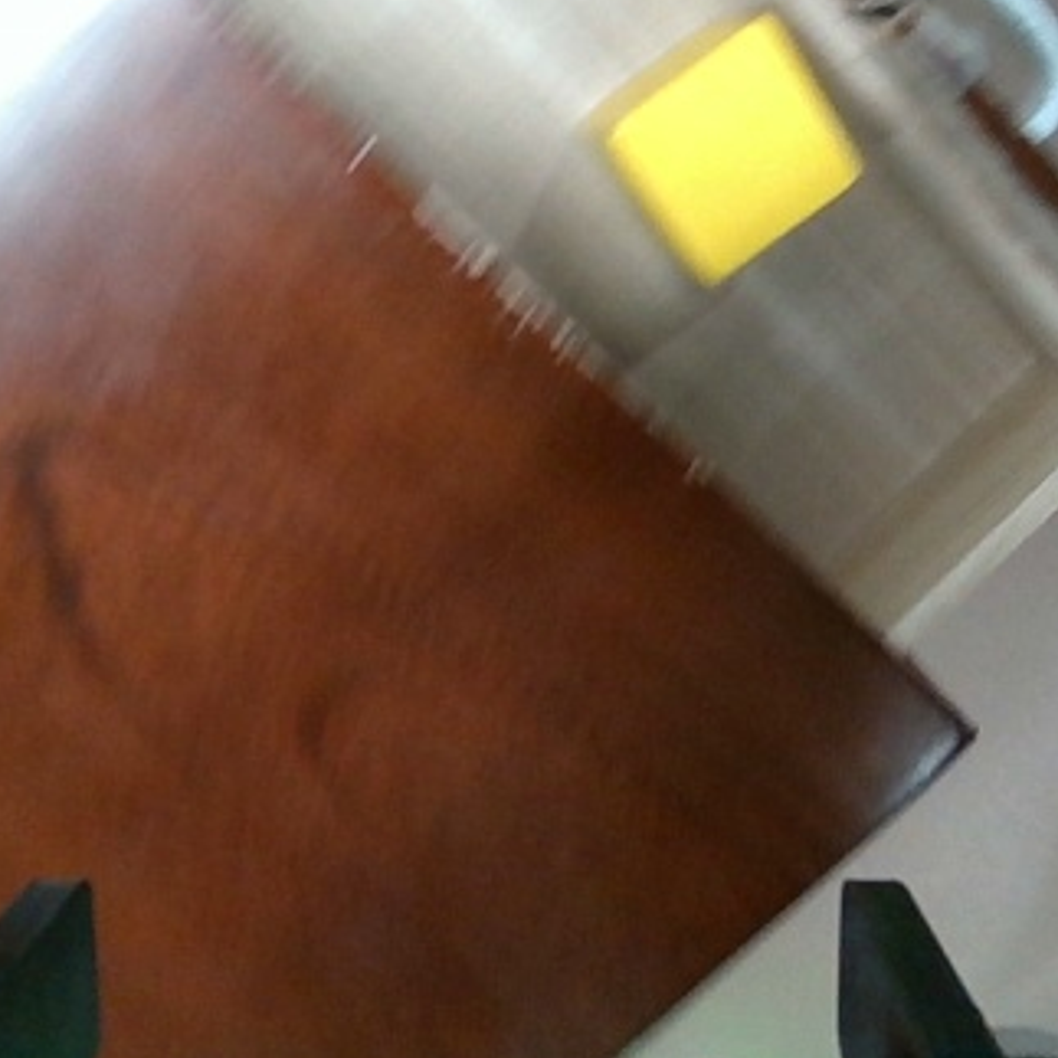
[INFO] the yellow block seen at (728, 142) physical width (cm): 5.7
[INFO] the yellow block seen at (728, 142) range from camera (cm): 34.1
